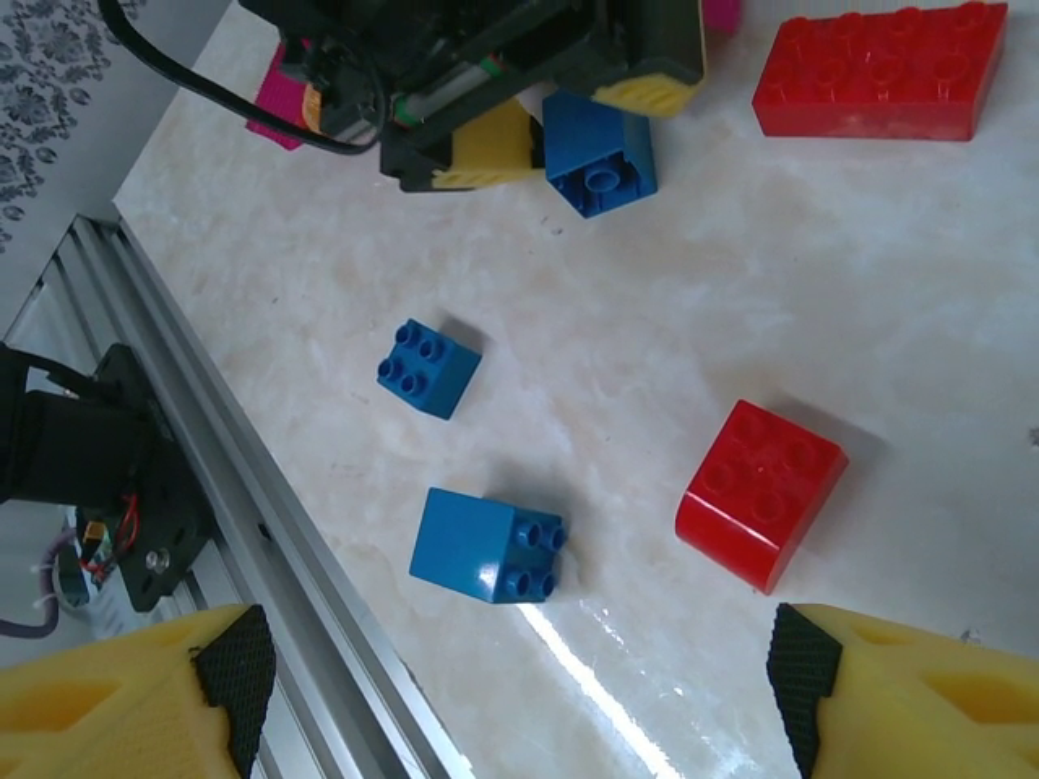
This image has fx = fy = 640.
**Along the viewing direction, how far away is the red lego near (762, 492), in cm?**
about 17.9 cm

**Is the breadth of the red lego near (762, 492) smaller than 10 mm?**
no

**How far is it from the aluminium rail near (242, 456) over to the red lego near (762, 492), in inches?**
about 11.4 in

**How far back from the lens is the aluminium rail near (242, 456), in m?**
about 0.361 m

